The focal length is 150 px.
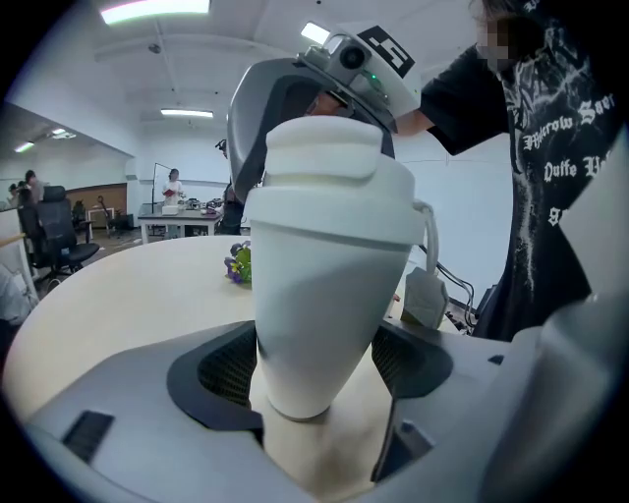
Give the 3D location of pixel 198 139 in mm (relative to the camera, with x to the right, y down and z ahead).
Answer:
(-3489, -3322, 3116)

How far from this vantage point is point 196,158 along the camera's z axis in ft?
10.859

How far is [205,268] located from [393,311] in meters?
0.483

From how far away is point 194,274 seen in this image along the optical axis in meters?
0.312

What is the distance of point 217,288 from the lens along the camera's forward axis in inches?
11.14

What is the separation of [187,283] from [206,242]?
375mm

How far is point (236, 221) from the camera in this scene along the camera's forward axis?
5.327ft

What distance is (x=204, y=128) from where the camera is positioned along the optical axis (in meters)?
3.086

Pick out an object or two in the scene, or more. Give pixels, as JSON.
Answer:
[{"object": "white lid", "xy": [329, 168]}, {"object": "white travel cup", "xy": [324, 296]}]

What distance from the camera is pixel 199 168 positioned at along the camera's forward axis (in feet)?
11.349

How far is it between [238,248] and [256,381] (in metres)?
0.268

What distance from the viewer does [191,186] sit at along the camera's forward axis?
11.508 feet

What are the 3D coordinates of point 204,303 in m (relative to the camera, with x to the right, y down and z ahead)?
(-0.205, 0.099, 0.231)

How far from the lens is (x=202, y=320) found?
0.628ft
